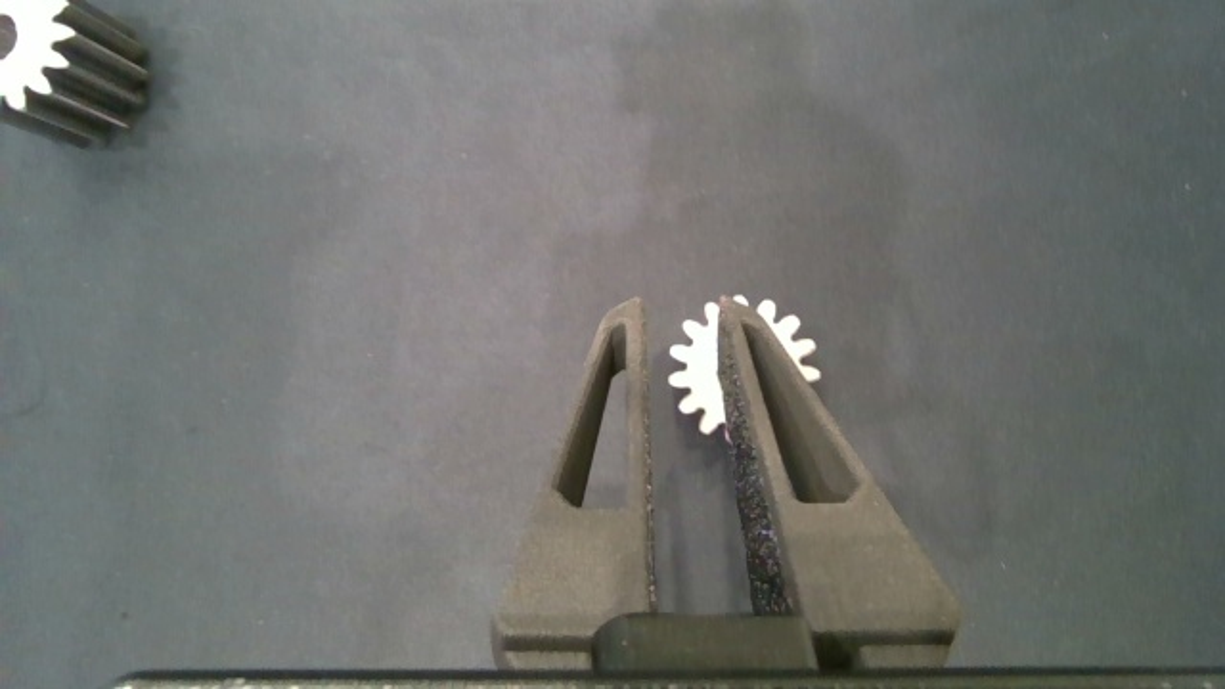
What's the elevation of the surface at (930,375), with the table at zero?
0.0 centimetres.
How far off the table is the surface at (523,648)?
13.6 centimetres.
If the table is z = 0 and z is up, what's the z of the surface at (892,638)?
13.2 centimetres.
